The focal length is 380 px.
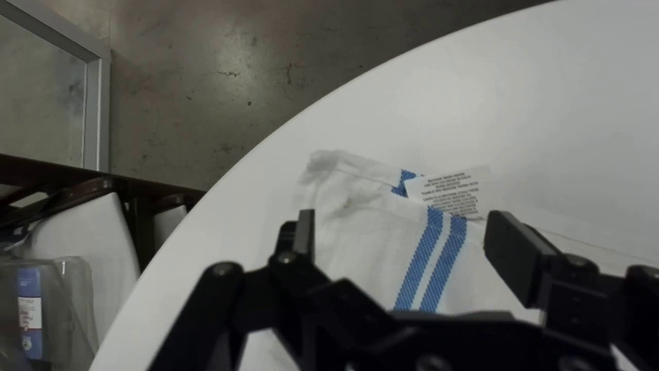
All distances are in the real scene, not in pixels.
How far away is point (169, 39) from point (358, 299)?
4.913 feet

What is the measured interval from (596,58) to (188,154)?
1.19 meters

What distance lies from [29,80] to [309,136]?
1.58 meters

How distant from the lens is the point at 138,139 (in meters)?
1.32

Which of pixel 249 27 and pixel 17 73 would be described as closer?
pixel 249 27

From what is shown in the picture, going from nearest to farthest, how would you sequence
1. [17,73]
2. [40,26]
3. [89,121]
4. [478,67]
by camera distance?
[478,67] < [40,26] < [89,121] < [17,73]

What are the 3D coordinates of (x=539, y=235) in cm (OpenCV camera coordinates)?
(7.7, 1.8, 13.9)

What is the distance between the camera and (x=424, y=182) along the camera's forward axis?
255 mm

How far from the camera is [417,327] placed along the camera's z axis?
0.09 meters

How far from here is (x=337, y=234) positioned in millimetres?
272

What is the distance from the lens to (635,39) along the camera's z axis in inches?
9.70

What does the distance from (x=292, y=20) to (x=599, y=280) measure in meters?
1.26

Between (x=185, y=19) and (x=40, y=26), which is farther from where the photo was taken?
(x=185, y=19)

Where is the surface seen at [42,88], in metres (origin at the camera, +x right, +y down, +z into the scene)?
(-1.029, -0.350, 1.356)

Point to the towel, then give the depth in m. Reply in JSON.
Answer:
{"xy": [360, 232], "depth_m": 0.268}

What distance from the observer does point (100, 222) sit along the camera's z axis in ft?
1.70

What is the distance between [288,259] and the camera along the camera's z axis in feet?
0.39

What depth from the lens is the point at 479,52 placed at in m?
0.27
